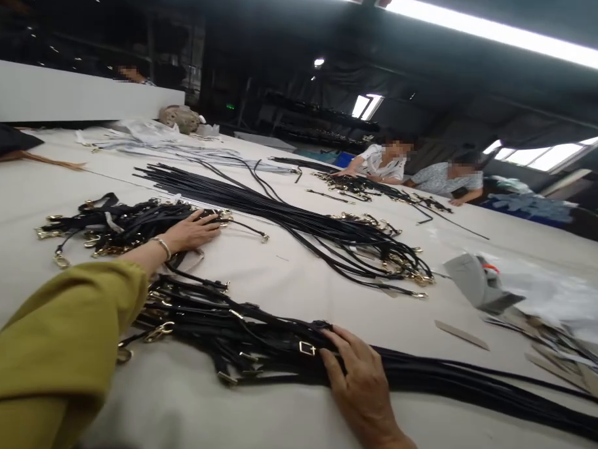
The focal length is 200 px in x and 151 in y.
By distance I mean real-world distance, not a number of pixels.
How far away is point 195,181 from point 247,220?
0.349 metres

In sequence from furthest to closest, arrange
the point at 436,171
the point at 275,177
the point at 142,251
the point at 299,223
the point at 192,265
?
the point at 436,171, the point at 275,177, the point at 299,223, the point at 192,265, the point at 142,251

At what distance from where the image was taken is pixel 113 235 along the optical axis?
15.73 inches

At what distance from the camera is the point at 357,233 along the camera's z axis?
748 millimetres

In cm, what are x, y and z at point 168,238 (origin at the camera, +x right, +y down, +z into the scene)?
(-27.0, 4.0, 38.6)

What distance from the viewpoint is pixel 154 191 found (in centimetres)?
60.3

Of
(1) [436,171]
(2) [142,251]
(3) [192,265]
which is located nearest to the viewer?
(2) [142,251]

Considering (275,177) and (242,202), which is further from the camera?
(275,177)

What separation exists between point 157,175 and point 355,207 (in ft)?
2.941

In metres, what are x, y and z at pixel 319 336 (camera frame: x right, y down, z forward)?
(0.032, 0.261, 0.389)

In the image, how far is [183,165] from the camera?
83.4 cm

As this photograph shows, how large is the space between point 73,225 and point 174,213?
0.702 ft

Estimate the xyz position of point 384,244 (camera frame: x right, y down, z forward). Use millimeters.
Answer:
(281, 86, 742)

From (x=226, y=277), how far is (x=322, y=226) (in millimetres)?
400

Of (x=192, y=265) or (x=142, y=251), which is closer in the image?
(x=142, y=251)

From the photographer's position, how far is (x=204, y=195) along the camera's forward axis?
67.6 cm

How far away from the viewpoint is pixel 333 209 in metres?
0.925

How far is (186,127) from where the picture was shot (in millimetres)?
1295

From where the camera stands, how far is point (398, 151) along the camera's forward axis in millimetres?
1599

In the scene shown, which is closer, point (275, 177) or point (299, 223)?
point (299, 223)

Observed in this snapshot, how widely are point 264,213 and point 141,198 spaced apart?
39.4 cm

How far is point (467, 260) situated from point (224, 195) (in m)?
0.866

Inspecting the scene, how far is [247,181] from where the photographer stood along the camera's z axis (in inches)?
35.39
